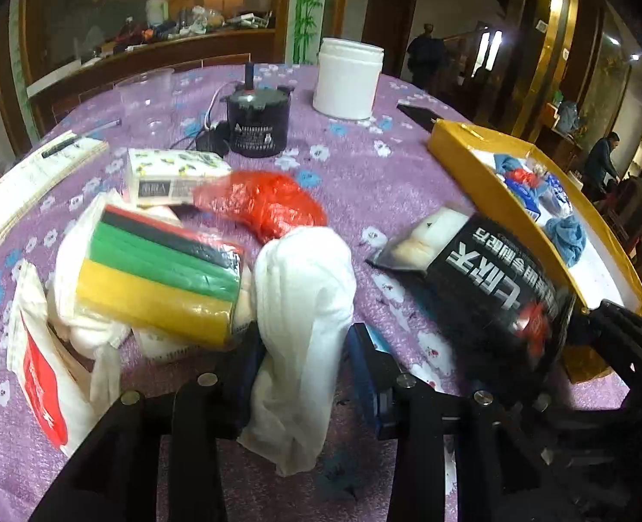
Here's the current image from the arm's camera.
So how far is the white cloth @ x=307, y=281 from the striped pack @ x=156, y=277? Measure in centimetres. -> About 6.0 centimetres.
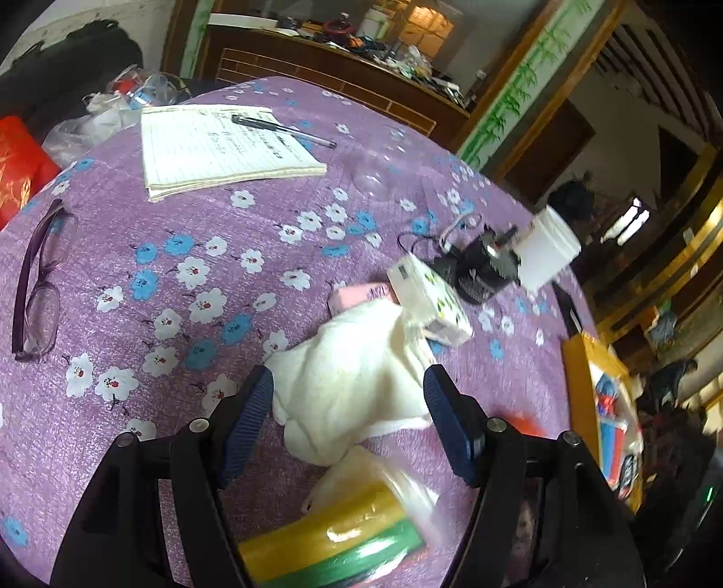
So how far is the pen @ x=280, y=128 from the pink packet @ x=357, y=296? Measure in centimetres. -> About 26.6 centimetres.
